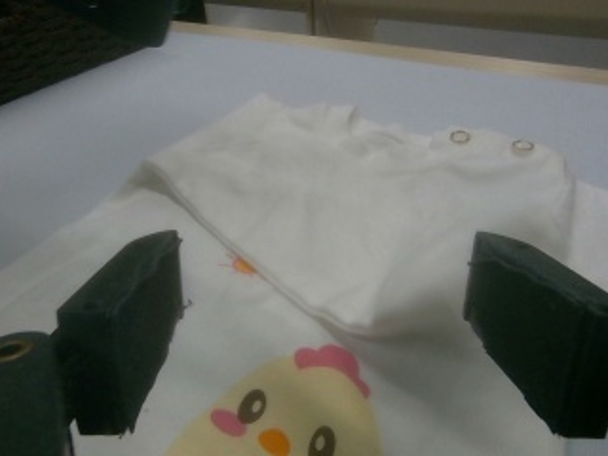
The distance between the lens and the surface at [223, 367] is 16.7 centimeters.
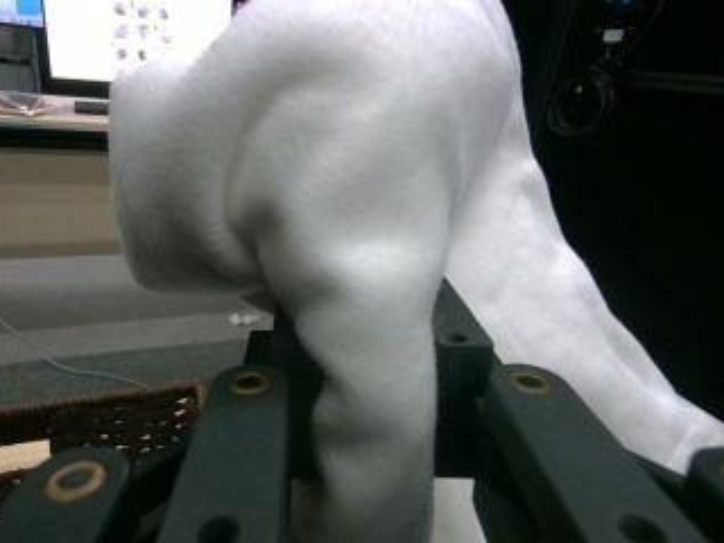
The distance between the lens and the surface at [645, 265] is 125.9 centimeters.
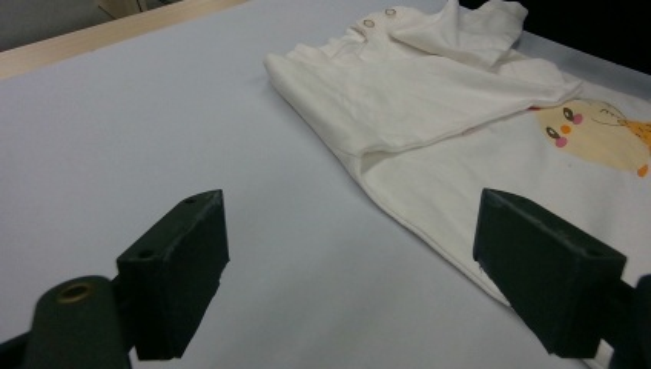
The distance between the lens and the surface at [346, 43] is 34.4 centimeters.
